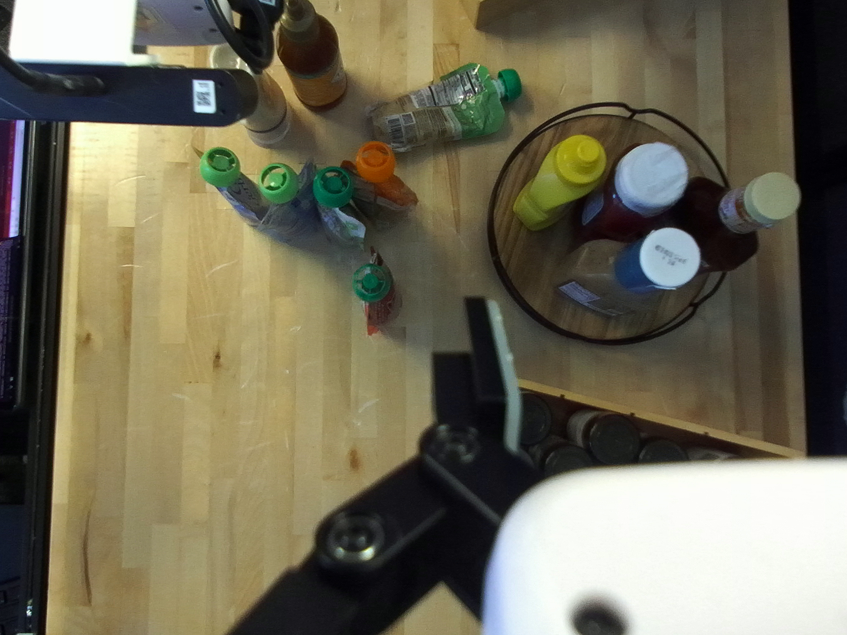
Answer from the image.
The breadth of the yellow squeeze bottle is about 41 millimetres.
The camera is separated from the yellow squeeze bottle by 527 millimetres.
